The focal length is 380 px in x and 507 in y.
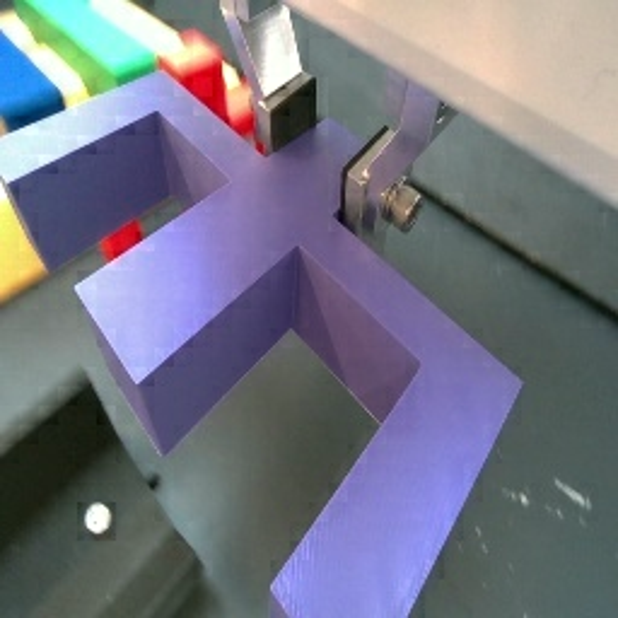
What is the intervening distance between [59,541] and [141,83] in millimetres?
158

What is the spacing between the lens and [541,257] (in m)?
0.282

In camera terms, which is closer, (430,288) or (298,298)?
(298,298)

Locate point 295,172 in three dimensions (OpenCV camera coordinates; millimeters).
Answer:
(-2, -35, 130)

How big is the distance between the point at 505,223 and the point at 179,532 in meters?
0.280

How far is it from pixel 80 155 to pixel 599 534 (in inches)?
10.55

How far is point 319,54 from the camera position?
0.385 m

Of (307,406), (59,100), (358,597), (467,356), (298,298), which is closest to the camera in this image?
(358,597)

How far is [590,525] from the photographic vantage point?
7.53 inches

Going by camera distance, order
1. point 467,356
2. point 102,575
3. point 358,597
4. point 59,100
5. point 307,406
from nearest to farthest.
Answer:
point 358,597 < point 467,356 < point 102,575 < point 307,406 < point 59,100

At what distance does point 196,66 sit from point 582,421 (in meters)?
0.280

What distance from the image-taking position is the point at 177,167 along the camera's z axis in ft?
0.492

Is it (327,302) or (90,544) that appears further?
(90,544)

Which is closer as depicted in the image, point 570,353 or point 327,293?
point 327,293

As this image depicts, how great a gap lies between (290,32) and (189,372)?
0.096 metres

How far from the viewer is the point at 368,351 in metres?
0.111

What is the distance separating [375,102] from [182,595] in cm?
33.0

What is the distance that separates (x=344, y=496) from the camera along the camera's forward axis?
8.1cm

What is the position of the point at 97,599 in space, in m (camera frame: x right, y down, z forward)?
(-0.088, 0.095, 0.161)

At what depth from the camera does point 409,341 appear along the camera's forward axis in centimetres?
10.1

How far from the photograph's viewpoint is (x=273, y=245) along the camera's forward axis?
0.113 metres

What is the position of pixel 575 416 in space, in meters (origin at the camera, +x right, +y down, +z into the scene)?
(0.164, 0.049, 0.224)

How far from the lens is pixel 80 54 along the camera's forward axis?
293mm
